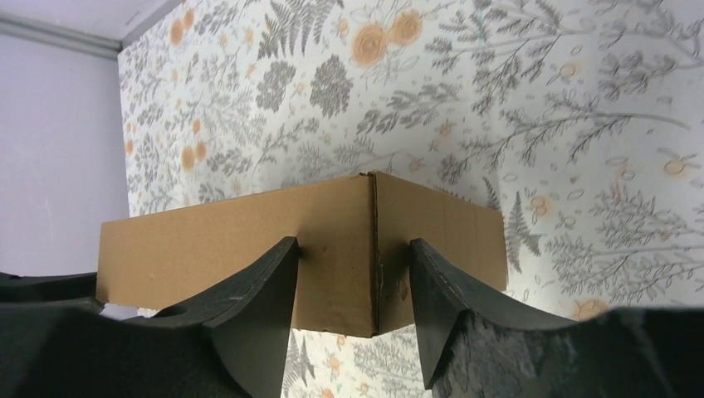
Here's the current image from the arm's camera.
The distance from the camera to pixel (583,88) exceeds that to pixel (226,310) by 17 centimeters.
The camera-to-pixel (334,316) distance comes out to 14 centimeters.
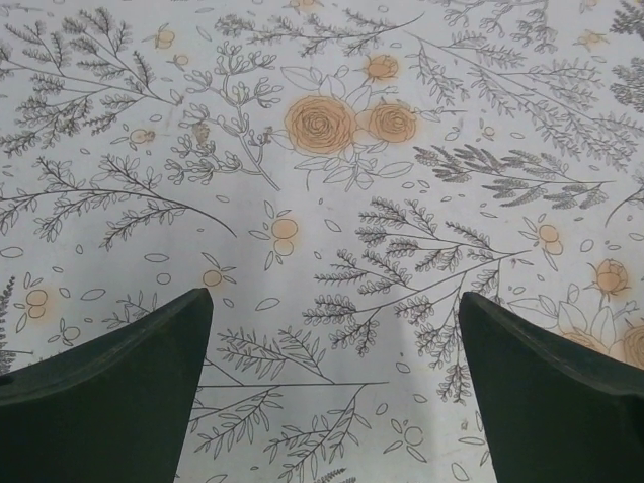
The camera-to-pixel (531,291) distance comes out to 21 centimeters.
